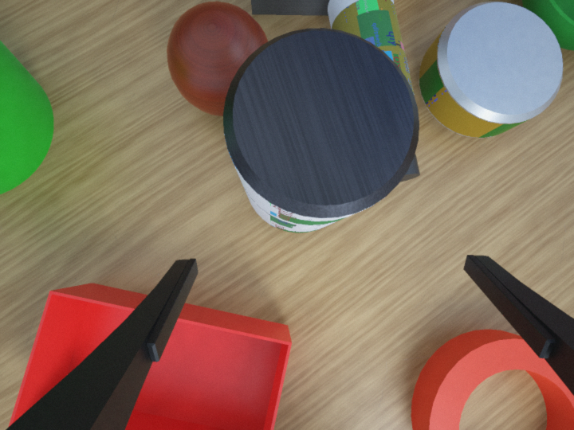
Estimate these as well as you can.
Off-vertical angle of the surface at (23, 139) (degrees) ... 10
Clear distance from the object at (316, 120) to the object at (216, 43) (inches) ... 0.6
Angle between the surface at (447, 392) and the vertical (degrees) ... 90
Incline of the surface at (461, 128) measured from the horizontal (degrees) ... 90
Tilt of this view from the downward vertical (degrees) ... 7
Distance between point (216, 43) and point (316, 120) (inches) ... 3.5
